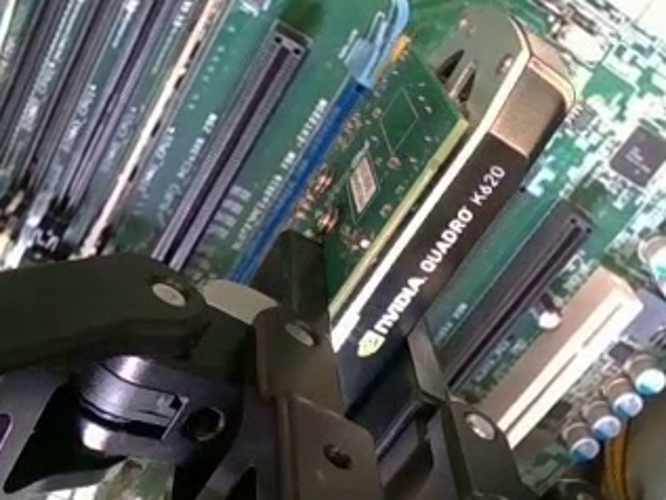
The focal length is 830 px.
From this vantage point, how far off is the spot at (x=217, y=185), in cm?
20.1 cm or so.
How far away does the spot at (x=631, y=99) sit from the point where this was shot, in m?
Depth: 0.199 m.
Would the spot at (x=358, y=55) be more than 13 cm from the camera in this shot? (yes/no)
Yes.
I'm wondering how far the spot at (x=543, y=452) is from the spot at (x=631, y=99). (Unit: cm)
It comes to 10.3 cm.
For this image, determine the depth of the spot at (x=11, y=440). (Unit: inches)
Somewhere near 3.7 in.
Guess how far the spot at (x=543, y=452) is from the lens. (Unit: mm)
241 mm.
